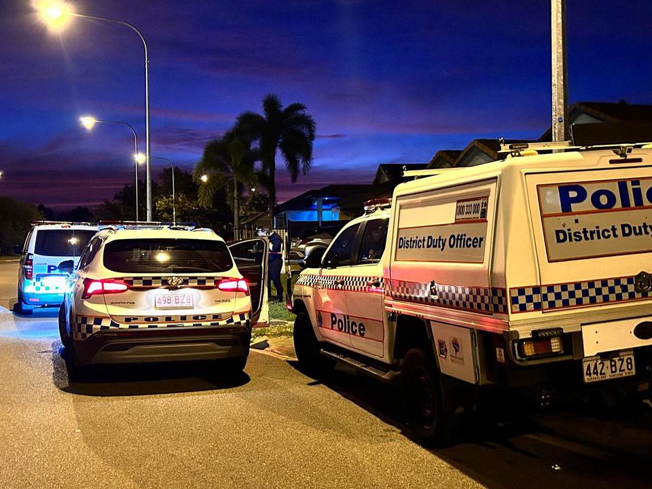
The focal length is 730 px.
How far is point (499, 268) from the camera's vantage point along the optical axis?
4878mm

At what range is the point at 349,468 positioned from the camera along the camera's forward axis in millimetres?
5218

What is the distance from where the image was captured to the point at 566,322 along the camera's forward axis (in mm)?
4961

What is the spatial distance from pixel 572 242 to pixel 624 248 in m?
0.43

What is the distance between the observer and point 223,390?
7836mm

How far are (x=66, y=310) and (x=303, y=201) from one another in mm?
39980

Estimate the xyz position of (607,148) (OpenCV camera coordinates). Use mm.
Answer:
(2071, -708, 5447)

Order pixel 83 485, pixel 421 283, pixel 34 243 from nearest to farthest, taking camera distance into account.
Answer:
1. pixel 83 485
2. pixel 421 283
3. pixel 34 243

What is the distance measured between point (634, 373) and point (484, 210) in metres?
1.58

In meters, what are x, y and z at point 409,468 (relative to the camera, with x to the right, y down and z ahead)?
(0.59, 1.60, 5.22)

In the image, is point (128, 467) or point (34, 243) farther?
point (34, 243)

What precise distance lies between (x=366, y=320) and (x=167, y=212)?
2827 inches

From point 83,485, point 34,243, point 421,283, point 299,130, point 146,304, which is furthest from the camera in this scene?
point 299,130

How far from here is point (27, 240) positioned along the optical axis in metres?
14.1

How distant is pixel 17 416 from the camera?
6596mm

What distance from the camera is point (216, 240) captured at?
8343mm

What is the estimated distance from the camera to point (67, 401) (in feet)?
23.7

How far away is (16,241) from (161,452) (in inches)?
2924

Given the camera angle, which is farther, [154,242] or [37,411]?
[154,242]

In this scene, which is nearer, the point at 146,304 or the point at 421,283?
the point at 421,283

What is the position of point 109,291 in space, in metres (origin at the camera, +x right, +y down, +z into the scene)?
(-2.25, 0.48, 7.51)

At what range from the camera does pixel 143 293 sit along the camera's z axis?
761cm

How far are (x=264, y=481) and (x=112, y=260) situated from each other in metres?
3.72
